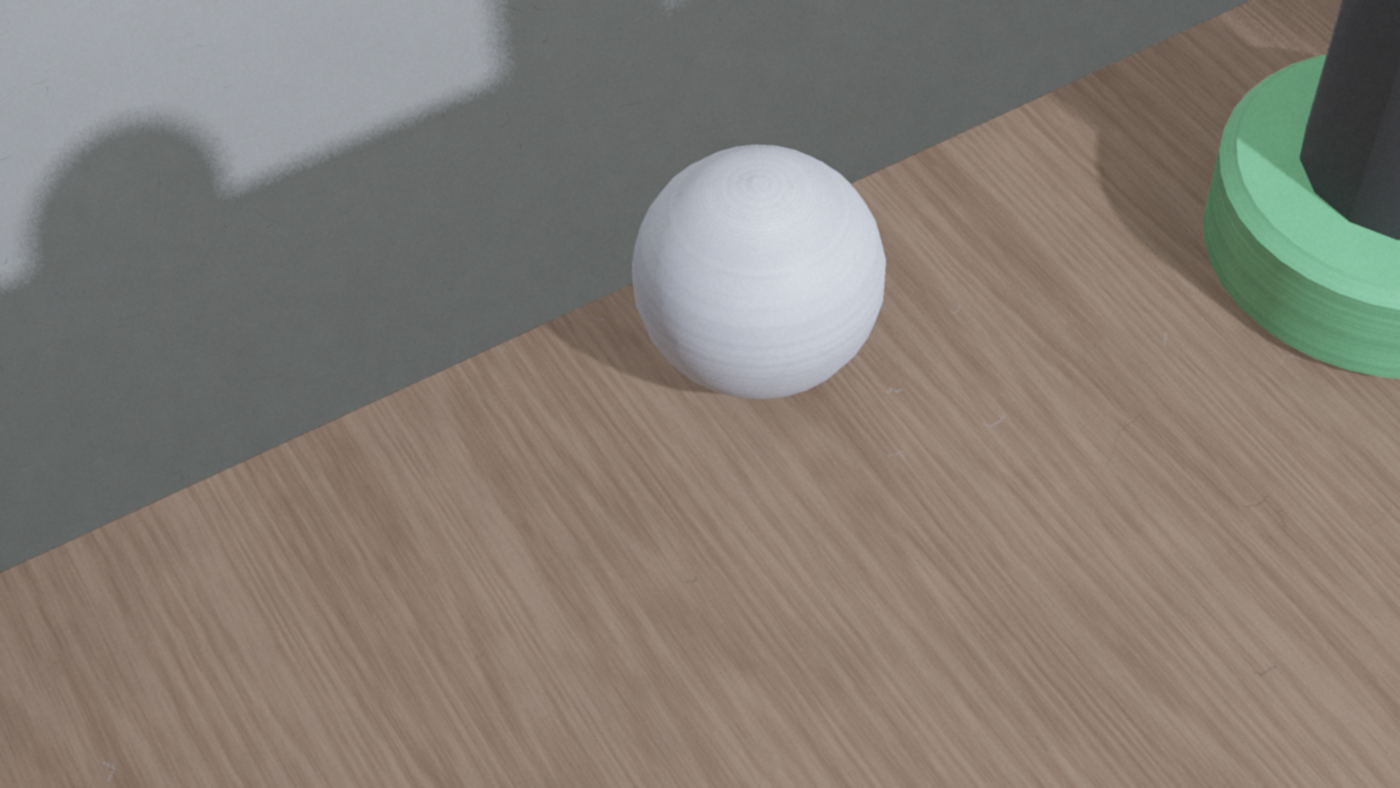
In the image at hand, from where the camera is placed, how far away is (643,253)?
0.55 metres

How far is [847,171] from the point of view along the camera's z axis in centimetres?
120.3

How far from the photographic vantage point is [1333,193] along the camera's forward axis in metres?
0.56

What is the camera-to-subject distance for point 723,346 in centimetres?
53.4

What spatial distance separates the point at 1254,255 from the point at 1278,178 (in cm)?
2.3

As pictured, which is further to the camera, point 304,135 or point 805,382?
point 304,135

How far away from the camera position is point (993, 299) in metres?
0.60

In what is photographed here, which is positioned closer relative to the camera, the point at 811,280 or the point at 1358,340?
the point at 811,280

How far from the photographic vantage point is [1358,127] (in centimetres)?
54.4

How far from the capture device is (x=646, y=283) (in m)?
0.54

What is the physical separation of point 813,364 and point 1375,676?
15.8 centimetres

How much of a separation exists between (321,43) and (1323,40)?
452mm

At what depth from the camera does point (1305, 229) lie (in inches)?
22.17

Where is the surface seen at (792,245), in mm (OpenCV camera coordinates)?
(23, -37, 527)

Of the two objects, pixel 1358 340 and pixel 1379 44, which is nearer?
pixel 1379 44

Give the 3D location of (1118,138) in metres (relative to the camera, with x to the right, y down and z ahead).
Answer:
(0.125, -0.077, 0.635)

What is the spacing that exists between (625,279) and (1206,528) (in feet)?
2.12

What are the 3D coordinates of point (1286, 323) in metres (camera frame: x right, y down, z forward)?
(0.159, -0.019, 0.574)

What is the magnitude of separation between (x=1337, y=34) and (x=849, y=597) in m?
0.19

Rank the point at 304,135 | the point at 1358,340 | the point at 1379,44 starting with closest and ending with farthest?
the point at 1379,44 → the point at 1358,340 → the point at 304,135

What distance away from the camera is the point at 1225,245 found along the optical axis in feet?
1.92

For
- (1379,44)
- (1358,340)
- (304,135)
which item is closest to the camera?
(1379,44)

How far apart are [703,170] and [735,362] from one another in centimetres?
5.0
